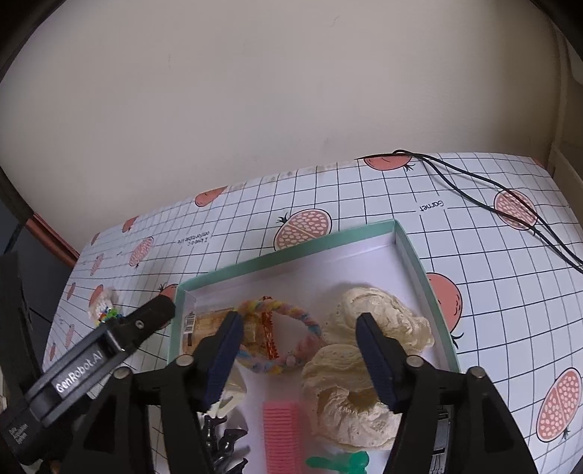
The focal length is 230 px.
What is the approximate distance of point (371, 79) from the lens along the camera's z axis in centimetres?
25.2

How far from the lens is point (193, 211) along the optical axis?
0.375m

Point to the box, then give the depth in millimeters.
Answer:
(409, 249), 166 millimeters

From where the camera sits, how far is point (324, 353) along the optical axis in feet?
0.414

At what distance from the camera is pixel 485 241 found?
0.542ft

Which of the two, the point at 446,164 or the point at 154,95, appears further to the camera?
the point at 154,95

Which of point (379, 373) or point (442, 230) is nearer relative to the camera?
point (379, 373)

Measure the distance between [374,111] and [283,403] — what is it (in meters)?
0.362

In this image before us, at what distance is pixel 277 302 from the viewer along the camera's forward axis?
6.84 inches

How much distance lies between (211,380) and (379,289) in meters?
0.137

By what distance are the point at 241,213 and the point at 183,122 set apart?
0.215 meters

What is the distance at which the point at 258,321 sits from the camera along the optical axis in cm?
17.6

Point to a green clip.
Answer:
(341, 464)

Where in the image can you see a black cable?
(498,200)

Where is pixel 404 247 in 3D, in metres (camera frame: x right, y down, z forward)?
(0.094, 0.008, 0.176)

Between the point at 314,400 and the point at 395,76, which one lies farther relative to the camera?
the point at 395,76

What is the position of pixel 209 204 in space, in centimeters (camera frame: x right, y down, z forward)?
(-13.7, -5.6, 36.7)

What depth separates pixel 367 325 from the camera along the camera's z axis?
0.092 m

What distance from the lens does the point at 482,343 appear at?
117 millimetres

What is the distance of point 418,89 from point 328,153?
181 mm

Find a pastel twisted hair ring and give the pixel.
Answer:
[293,328]
